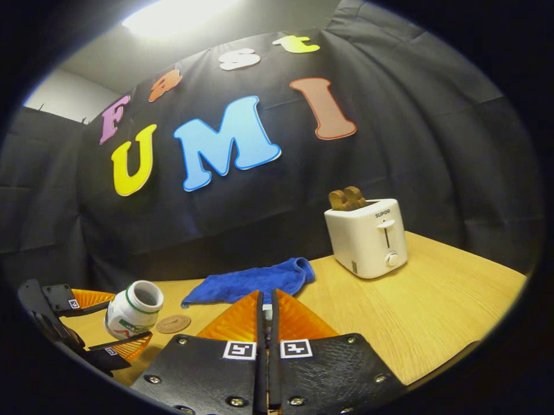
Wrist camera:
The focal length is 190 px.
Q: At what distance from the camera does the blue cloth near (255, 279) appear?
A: 441 mm
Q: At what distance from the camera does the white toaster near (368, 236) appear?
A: 308 mm
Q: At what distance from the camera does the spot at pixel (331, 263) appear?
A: 490 mm
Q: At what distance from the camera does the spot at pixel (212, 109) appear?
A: 585 mm
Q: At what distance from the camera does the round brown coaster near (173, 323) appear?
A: 290 mm
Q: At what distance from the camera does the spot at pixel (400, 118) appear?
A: 483 mm
